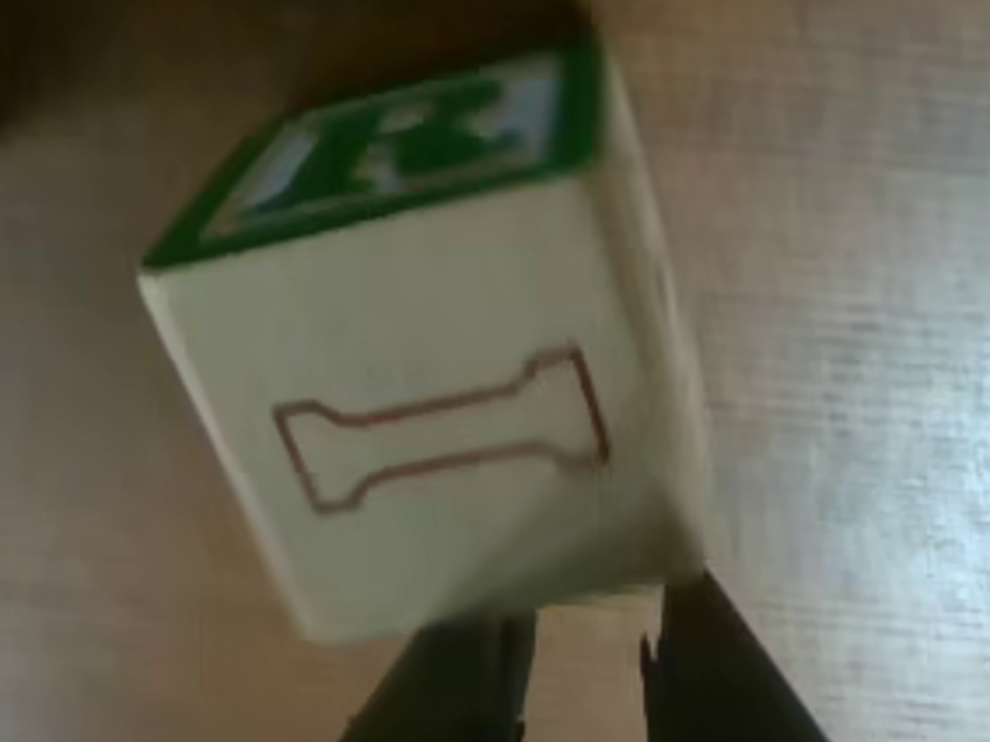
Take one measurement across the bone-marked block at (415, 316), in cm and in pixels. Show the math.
Physical span ≈ 3.9 cm
Endpoints: (361, 100), (489, 610)
Span in the image = √((489 − 361)² + (610 − 100)²) = 526 px
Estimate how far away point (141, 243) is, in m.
0.10
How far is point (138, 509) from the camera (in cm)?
11.3
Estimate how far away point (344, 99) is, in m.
0.10
